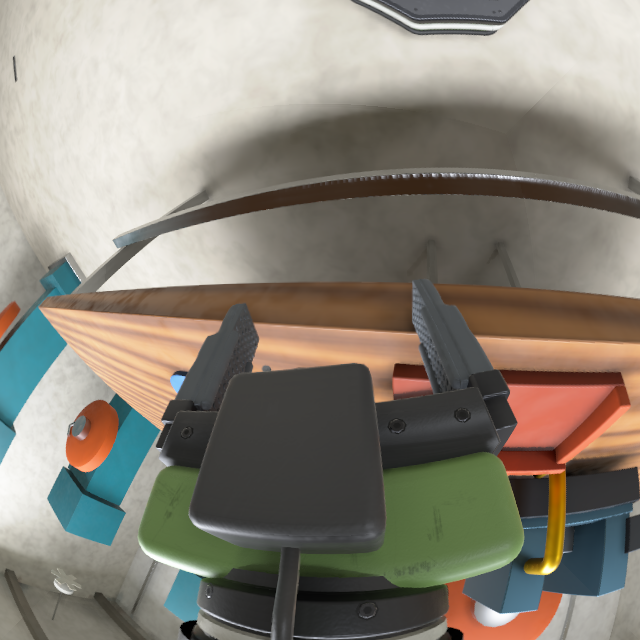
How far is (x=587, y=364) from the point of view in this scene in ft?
0.388

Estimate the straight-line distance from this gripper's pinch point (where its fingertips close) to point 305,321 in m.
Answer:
0.030

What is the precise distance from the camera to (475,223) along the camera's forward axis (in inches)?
33.78

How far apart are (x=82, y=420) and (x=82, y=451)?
335 mm

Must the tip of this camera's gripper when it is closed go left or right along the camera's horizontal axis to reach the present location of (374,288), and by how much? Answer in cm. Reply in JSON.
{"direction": "right", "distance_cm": 3.2}

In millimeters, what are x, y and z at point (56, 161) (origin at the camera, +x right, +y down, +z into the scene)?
(-2037, -1225, 1161)

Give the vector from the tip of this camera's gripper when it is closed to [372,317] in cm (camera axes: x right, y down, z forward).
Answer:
(2.7, 0.3, 1.2)

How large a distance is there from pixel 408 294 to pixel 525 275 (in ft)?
3.571

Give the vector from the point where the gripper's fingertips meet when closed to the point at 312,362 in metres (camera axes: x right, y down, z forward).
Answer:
(-0.012, 0.037, 0.049)

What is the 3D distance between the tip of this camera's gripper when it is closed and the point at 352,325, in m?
0.020

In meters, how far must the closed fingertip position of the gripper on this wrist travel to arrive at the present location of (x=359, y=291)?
0.043

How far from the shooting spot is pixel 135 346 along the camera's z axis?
0.336m

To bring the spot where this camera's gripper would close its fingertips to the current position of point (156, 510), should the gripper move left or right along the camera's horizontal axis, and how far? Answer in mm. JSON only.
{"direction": "left", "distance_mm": 48}

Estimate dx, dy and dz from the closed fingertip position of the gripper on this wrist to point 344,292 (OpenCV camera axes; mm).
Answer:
(11, -15, 37)

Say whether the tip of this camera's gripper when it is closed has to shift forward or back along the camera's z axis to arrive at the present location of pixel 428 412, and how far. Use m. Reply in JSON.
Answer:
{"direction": "back", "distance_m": 0.093}

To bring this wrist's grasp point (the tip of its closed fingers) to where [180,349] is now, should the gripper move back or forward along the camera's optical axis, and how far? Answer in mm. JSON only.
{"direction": "forward", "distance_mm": 119}

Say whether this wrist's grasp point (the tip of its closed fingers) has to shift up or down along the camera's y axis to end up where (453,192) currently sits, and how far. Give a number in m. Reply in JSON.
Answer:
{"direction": "up", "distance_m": 0.208}

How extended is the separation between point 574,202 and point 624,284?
1.015 metres

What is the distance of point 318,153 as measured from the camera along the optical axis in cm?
86.9

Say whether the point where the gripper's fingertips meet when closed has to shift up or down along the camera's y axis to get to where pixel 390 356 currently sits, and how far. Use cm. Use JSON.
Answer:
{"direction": "down", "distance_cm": 2.9}
